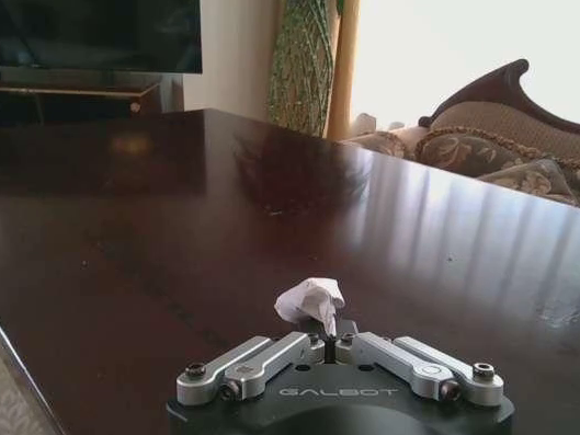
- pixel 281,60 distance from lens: 1981 millimeters.
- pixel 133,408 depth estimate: 182 millimeters.
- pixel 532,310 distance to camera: 250 millimeters.
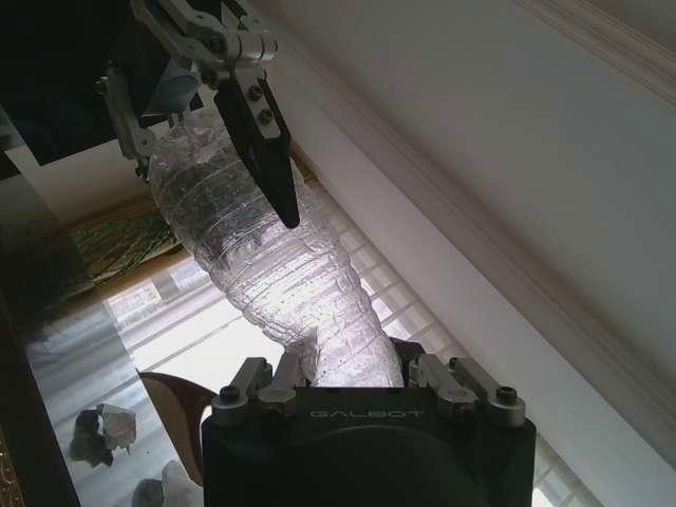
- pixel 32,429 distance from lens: 299 millimeters.
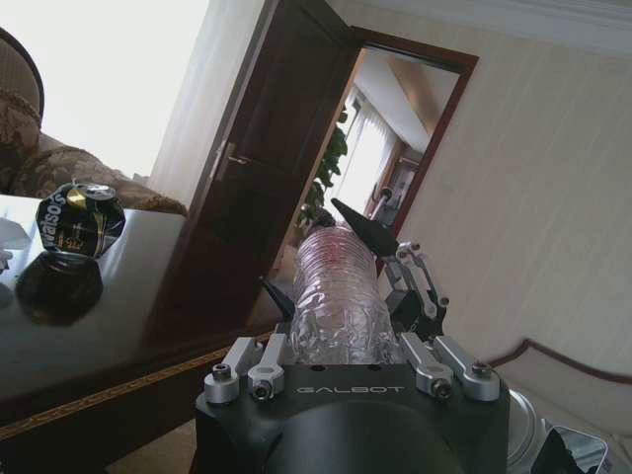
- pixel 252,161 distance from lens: 2406 millimeters.
